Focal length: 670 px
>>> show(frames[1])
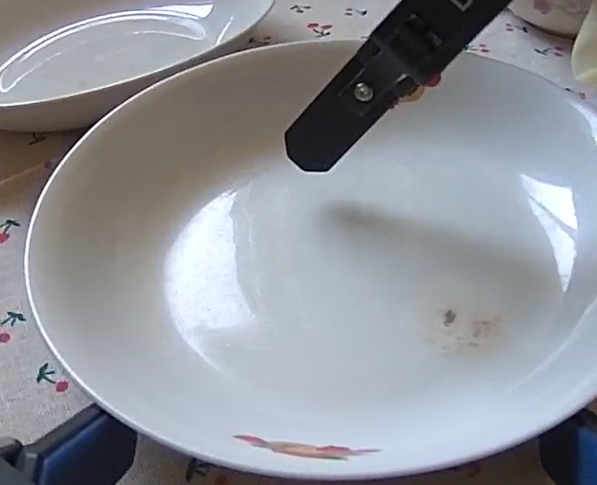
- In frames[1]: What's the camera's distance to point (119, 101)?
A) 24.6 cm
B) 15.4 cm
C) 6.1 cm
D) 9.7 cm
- A)
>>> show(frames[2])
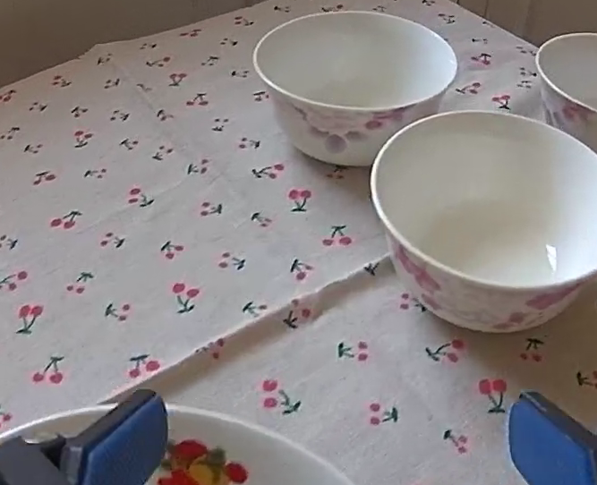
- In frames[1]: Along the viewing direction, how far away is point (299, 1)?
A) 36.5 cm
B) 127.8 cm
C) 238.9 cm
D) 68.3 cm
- A)
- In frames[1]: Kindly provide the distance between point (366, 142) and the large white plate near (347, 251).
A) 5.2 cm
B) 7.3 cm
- A)
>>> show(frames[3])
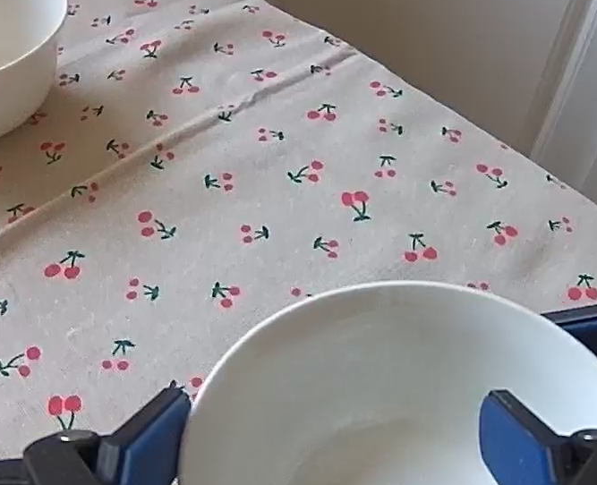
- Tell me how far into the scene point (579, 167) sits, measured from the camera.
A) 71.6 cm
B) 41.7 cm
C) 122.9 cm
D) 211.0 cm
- A)
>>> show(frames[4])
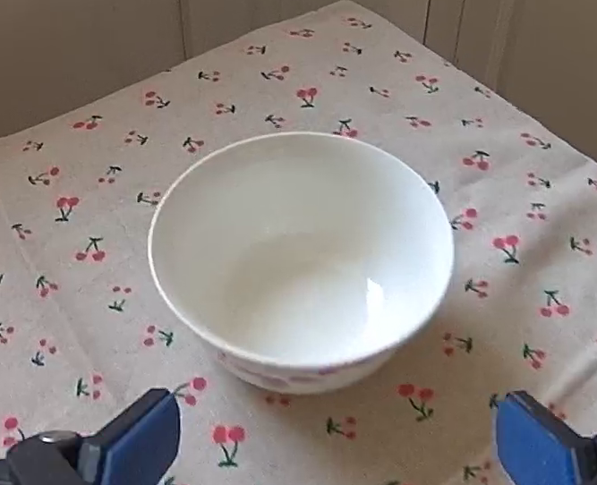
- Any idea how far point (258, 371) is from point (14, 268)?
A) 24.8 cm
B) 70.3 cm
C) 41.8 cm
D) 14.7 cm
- D)
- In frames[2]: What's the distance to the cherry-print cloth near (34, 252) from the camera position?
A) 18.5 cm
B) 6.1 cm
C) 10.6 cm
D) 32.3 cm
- D)
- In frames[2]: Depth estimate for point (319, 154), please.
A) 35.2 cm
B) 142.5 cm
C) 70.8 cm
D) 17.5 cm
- A)
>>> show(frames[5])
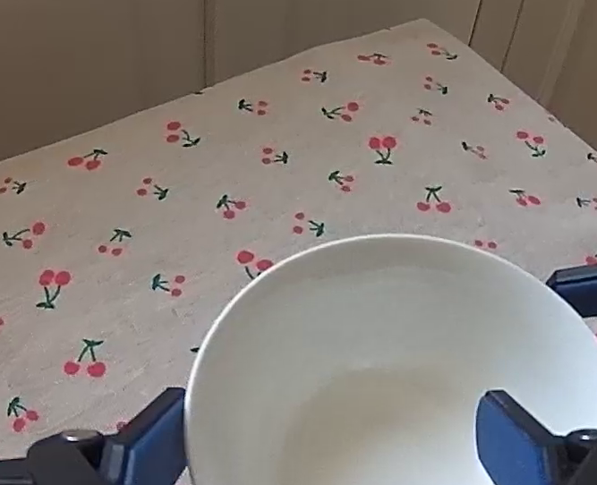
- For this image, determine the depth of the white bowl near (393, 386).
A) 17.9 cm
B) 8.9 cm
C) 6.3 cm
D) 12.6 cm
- A)
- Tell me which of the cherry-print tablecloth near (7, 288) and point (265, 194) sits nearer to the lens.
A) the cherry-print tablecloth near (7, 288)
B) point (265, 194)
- A)
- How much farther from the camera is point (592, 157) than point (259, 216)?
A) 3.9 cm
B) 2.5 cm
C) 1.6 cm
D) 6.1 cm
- A)
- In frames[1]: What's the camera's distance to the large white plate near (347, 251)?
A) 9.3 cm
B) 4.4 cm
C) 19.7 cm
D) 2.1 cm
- C)
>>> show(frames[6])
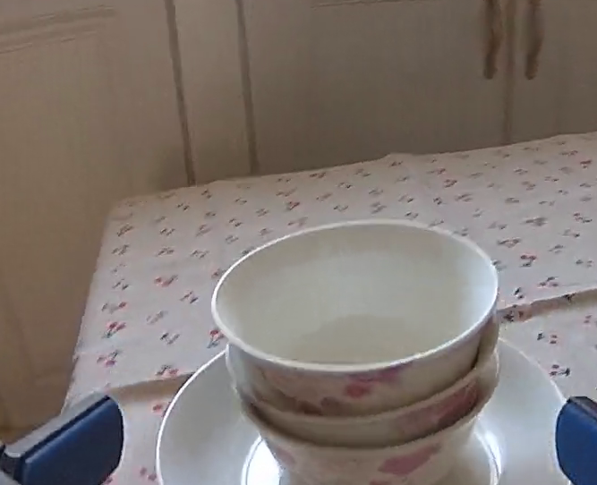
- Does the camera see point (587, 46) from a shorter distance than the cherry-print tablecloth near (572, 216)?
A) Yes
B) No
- B)
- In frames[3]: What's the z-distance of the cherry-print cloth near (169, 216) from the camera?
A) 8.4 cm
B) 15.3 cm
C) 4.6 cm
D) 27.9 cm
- D)
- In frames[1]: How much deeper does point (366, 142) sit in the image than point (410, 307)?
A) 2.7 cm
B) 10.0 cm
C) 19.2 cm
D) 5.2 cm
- D)
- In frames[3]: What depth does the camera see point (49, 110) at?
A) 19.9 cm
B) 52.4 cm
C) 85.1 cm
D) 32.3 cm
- D)
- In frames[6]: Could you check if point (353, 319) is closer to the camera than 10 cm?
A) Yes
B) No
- B)
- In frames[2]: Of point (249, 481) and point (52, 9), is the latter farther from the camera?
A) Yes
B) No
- A)
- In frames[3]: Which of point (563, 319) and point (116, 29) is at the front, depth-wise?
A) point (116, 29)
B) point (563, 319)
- B)
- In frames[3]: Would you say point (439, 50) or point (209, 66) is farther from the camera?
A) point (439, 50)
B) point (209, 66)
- A)
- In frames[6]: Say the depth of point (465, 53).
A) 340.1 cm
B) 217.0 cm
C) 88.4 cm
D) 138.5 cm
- C)
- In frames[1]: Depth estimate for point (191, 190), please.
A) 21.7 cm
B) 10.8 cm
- A)
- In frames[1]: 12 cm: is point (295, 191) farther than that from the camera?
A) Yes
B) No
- A)
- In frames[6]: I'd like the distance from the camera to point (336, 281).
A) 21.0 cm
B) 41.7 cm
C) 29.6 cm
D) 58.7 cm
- C)
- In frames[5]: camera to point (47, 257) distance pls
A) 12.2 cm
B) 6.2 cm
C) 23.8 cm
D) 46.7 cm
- C)
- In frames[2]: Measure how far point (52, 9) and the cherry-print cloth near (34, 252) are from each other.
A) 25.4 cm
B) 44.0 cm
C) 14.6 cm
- B)
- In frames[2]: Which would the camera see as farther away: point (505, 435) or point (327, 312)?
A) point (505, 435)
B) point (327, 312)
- B)
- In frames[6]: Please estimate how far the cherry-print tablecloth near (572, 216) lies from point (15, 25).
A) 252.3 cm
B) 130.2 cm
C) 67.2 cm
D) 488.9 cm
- C)
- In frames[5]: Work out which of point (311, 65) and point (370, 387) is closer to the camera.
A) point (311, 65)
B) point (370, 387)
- B)
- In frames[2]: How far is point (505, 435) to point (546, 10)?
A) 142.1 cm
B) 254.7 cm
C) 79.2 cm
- C)
